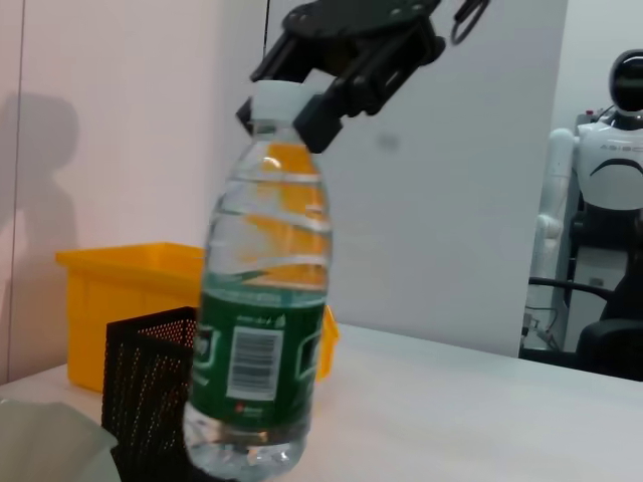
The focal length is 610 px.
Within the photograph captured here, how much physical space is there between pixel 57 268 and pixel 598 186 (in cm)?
196.8

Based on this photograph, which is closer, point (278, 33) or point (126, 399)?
point (126, 399)

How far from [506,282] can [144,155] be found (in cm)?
47.4

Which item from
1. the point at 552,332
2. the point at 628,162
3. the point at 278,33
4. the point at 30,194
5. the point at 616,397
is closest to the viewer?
the point at 30,194

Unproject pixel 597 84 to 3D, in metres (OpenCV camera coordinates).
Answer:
(1.078, -0.606, 2.358)

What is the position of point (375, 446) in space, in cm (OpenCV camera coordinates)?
(4.8, 16.0, 48.5)

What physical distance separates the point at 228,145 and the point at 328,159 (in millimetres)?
138

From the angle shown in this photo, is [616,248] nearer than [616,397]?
No

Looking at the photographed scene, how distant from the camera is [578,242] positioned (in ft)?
7.554

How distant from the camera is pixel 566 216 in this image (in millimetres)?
2310

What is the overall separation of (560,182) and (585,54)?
22.50 inches

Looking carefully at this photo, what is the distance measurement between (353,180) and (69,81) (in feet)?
1.279

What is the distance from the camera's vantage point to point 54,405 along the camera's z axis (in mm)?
371

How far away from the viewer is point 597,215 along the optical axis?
2205 mm

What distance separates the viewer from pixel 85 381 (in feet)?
1.755

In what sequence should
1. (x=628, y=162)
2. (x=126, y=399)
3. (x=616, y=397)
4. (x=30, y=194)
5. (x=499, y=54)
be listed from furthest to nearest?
(x=628, y=162) → (x=499, y=54) → (x=616, y=397) → (x=30, y=194) → (x=126, y=399)

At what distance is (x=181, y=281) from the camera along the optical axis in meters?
0.467

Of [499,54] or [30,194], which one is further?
[499,54]

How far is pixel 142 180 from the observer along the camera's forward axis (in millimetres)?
693

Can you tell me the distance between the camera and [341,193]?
851mm

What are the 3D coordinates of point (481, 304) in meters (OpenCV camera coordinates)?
(0.218, 0.081, 0.803)

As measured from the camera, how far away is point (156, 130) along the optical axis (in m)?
0.702

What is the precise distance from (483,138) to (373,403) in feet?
1.262
